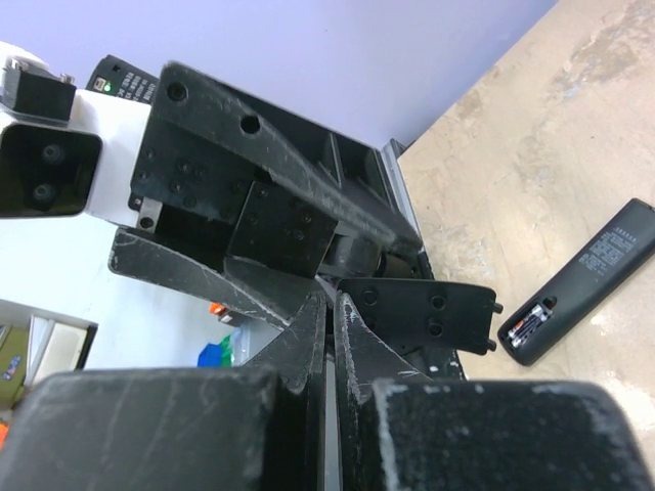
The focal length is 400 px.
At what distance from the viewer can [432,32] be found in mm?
590

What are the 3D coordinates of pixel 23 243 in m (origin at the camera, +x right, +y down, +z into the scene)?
(-1.728, -0.043, 2.198)

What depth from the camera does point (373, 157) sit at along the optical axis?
190 mm

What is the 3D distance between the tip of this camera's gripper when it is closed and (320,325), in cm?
4.3

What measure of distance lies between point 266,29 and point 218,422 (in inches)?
25.23

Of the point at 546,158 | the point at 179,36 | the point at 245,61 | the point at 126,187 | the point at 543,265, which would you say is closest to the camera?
the point at 126,187

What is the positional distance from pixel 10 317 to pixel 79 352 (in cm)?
36.4

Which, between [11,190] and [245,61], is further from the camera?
[245,61]

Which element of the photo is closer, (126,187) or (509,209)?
(126,187)

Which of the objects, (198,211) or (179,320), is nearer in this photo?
(198,211)

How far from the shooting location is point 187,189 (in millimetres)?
185

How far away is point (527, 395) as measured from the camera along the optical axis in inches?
1.28

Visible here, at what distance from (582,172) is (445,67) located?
0.307m

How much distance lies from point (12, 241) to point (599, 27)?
8.843 ft

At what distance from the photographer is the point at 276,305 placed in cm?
16.2

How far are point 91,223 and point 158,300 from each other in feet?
2.081

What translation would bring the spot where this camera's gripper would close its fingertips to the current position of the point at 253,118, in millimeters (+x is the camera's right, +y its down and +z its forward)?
(-31, -70, 8)

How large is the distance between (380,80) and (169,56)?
32.1 cm

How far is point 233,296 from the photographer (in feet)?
0.557

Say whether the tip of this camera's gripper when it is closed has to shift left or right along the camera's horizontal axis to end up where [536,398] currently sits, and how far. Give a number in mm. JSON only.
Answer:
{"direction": "right", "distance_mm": 18}

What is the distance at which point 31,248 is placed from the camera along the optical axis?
2.216 m

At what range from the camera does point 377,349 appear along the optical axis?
0.296 ft

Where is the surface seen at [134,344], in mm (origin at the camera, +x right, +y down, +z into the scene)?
(-1169, 538, 2324)

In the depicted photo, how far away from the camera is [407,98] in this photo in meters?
0.672

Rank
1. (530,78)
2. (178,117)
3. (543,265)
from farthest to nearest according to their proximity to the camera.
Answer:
(530,78), (543,265), (178,117)

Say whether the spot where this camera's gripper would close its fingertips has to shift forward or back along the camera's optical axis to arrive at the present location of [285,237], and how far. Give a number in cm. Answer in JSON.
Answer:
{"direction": "forward", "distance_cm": 5.1}

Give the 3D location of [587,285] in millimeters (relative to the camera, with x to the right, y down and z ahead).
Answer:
(230, 31, 363)
